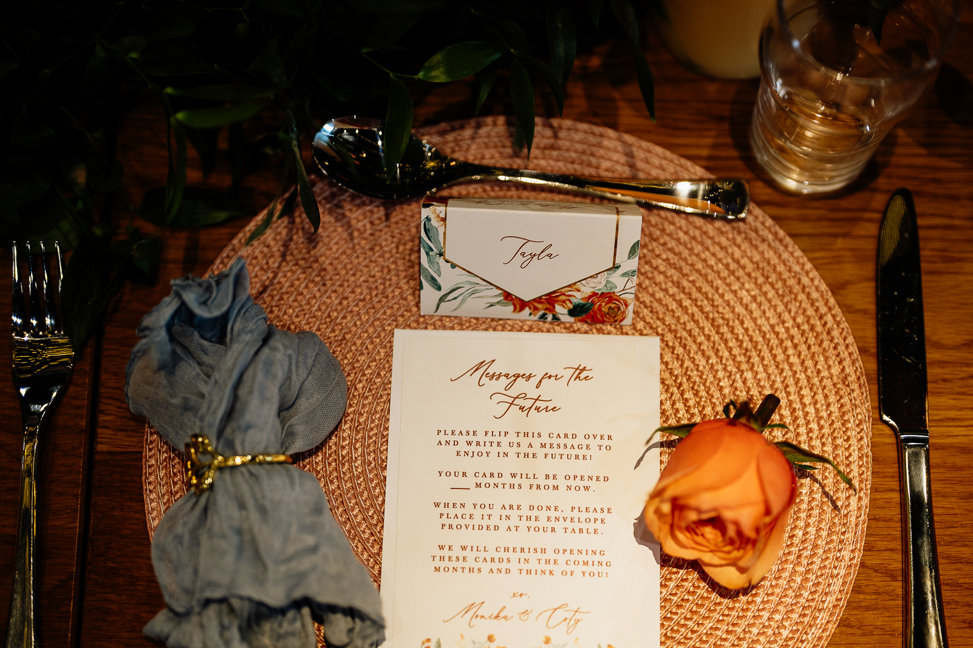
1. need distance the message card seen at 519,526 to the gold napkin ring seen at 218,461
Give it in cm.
13.3 cm
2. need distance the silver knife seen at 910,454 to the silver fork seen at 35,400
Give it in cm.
40.5 cm
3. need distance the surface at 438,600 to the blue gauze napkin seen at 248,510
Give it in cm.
9.1 cm
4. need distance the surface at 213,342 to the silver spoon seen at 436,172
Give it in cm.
13.4 cm
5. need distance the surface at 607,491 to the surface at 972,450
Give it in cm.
17.7 cm
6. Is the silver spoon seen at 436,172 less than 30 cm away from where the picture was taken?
No
